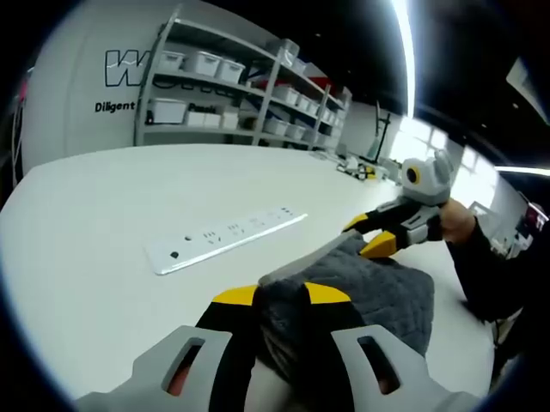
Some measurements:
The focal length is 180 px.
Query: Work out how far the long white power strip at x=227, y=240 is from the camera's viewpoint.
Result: ~232 mm
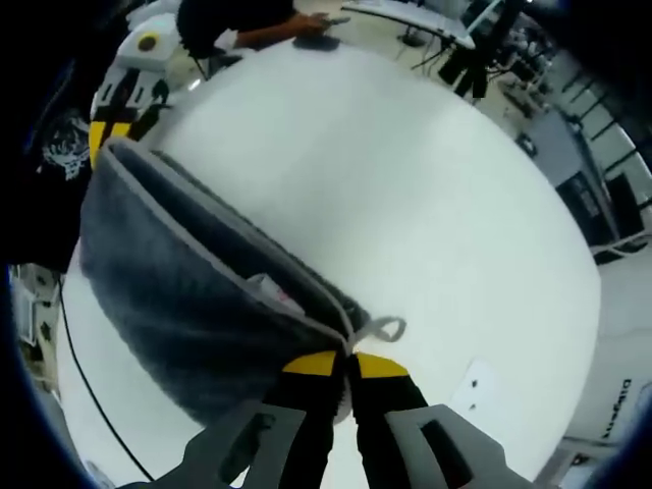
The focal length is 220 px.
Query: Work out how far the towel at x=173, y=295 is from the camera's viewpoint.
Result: ~136 mm
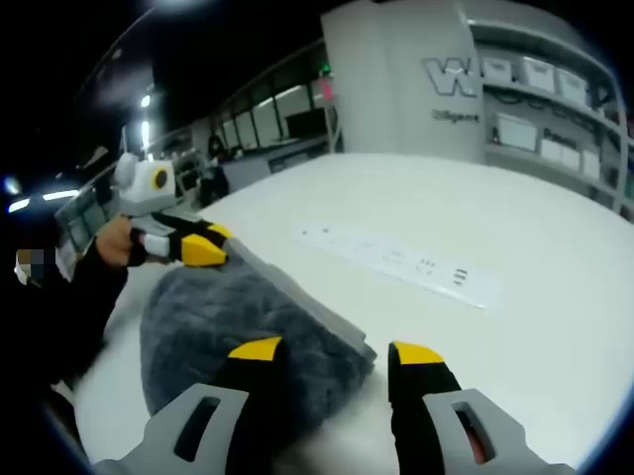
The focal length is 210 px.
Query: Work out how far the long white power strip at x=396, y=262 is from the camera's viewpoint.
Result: ~230 mm
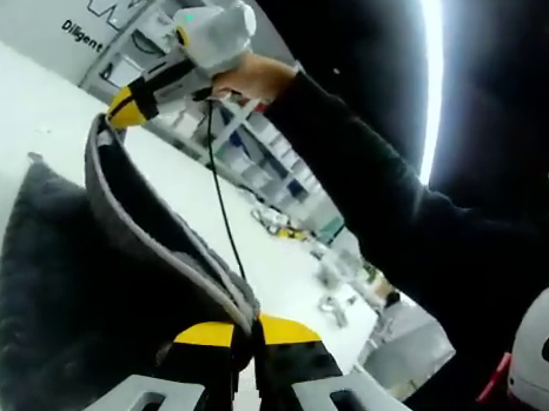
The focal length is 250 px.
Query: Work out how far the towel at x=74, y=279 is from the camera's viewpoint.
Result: ~164 mm
